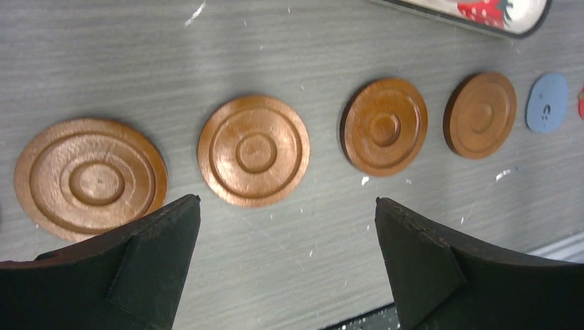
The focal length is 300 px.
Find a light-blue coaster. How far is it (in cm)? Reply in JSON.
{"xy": [548, 95], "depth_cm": 41.5}
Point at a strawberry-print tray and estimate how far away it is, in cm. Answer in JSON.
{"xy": [501, 17], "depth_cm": 34.8}
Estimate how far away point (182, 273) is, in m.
0.128
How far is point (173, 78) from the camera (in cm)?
25.3
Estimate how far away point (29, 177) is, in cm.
22.8
